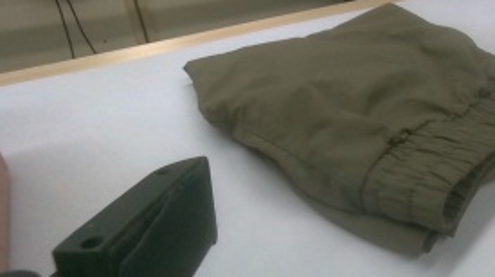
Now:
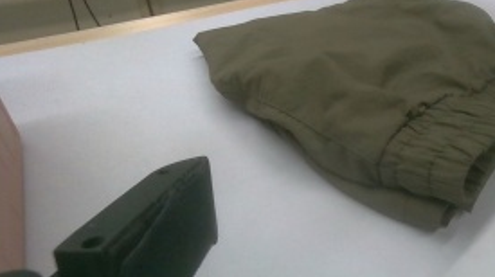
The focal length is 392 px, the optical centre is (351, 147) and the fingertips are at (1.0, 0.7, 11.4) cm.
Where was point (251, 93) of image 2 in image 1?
[238, 122]
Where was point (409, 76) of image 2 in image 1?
[393, 102]
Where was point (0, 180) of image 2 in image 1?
out of view
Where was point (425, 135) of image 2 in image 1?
[406, 162]
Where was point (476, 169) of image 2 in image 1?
[456, 195]
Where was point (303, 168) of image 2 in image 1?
[289, 195]
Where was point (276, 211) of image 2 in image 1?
[262, 239]
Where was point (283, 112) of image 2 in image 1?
[268, 141]
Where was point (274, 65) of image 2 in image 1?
[260, 94]
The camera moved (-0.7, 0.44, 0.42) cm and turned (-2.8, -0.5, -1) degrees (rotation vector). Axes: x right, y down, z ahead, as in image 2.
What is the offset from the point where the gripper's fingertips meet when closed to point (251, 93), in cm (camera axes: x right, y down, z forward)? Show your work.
Same point in image 1: (238, 122)
Lens distortion: small
Without the rotation = (238, 122) rotated by (2.8, 0.5, 1) degrees = (242, 101)
Parallax in x = 242 - 251 = -9 px, too small to triangulate
Depth ≈ 25.1 cm
Right of the camera = (x - centre x) * depth / focal length = (251 - 351) * 25.1 / 392 = -6.4 cm
Down from the camera = (y - centre y) * depth / focal length = (93 - 147) * 25.1 / 392 = -3.5 cm
Offset = (right, down, depth) - fingertips = (-6.4, -3.5, 25.1) - (1.0, 0.7, 11.4) = (-7.4, -4.2, 13.7) cm
Between the fingers? no
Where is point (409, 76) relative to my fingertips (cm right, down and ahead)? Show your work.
Same point in image 1: (393, 102)
Lens distortion: small
Without the rotation = (393, 102) rotated by (2.8, 0.5, 1) degrees = (398, 83)
Parallax in x = 398 - 409 = -11 px
Pixels from centre = 398 - 351 = 47 px
Depth = (focal length * move right - pixels from centre * move ahead) / parallax = (392 * (-0.7) - 47 * 0.42) / (-11) = (-274.4 - 19.74) / (-11) = -294.14 / (-11) = 26.7 cm
Right of the camera = (x - centre x) * depth / focal length = (409 - 351) * 26.7 / 392 = 4.0 cm
Down from the camera = (y - centre y) * depth / focal length = (76 - 147) * 26.7 / 392 = -4.8 cm
Offset = (right, down, depth) - fingertips = (4.0, -4.8, 26.7) - (1.0, 0.7, 11.4) = (3.0, -5.5, 15.3) cm
Between the fingers? no
